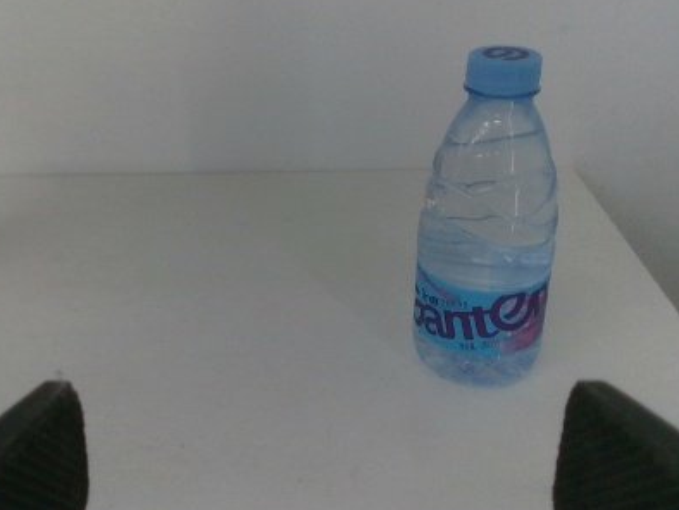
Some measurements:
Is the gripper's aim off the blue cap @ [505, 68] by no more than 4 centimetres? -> No.
